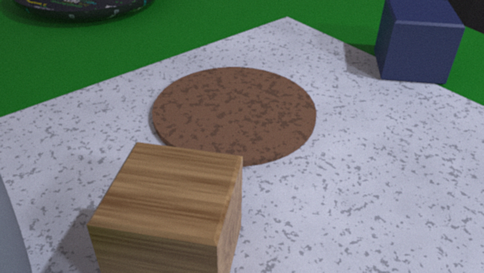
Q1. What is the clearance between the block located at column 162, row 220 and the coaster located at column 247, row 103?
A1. 3.7 cm

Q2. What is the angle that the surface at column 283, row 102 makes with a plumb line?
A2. 90 deg

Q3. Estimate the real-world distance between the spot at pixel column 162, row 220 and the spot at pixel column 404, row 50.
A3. 20.5 cm

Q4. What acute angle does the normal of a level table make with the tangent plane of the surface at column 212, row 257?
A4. 0 deg

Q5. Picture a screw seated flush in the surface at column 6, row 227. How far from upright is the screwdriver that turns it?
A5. 87 deg

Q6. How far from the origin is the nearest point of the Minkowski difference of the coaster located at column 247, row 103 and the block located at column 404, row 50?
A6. 5.6 cm

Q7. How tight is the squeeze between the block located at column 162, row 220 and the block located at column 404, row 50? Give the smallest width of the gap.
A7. 15.7 cm

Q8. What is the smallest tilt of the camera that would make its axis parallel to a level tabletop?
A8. 38 deg

